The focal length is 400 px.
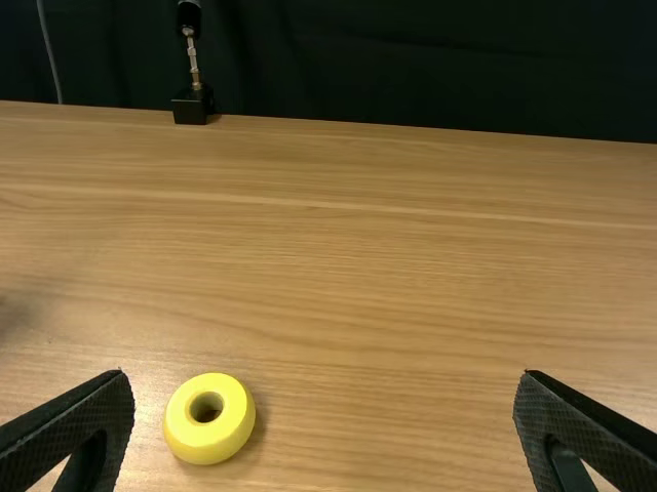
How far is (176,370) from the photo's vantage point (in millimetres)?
255

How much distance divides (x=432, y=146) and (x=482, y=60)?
0.633ft

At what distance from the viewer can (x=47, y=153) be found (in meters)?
0.484

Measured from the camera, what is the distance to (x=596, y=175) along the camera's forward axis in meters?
0.493

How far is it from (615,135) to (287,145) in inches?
20.96

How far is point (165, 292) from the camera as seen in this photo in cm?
30.8

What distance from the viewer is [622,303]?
317 millimetres

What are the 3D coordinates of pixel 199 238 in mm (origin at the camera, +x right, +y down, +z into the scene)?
(-111, -9, 363)

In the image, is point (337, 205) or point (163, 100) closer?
point (337, 205)

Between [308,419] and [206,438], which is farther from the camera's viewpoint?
[308,419]

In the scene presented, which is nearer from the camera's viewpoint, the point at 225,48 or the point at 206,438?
the point at 206,438

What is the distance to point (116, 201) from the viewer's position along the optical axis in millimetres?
406

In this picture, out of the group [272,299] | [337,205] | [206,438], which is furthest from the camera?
[337,205]

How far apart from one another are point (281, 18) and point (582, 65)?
1.524 ft

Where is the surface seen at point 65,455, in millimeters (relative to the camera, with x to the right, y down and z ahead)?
(-47, 38, 72)

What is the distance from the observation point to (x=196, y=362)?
0.260 metres

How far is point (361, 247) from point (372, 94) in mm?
407

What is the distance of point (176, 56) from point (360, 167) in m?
0.417

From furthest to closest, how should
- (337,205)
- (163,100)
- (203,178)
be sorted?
(163,100) > (203,178) > (337,205)

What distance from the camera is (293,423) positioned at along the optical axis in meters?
0.230

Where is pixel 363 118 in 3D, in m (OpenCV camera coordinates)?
(0.073, -0.228, 0.698)

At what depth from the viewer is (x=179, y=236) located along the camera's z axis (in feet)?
1.195

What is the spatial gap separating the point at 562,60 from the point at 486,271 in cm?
44.8
